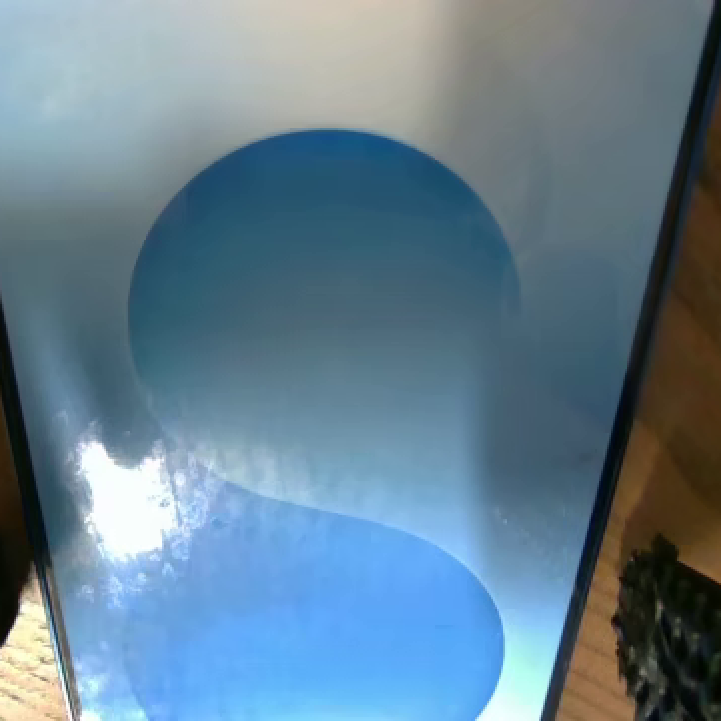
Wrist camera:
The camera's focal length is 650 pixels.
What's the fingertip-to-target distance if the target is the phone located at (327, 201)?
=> 57 millimeters.
